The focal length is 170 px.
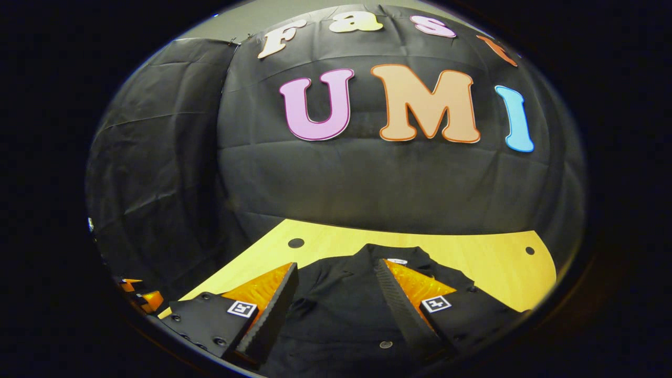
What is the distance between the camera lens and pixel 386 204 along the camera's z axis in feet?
1.941

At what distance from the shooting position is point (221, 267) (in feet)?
2.705

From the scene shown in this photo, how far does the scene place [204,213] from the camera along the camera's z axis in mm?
744

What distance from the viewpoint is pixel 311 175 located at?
0.647 metres

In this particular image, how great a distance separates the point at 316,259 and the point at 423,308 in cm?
42.2

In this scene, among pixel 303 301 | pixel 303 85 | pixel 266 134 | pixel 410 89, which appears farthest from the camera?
pixel 266 134

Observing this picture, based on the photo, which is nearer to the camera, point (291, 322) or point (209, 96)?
point (291, 322)

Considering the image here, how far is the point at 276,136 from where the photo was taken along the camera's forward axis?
62.0cm

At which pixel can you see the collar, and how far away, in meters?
(394,252), 0.449 meters

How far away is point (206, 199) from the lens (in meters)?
0.745

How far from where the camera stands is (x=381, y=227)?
63.3 centimetres

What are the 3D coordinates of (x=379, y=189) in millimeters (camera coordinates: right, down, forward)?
(162, -63, 580)

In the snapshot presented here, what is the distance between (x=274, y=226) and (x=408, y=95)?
805 mm

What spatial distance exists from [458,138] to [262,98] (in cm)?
76.8

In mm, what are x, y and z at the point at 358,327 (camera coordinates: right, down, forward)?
(48, 255, 238)

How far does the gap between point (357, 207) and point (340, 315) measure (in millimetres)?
441

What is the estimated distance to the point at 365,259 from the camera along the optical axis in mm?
423

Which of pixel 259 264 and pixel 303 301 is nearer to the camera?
pixel 303 301
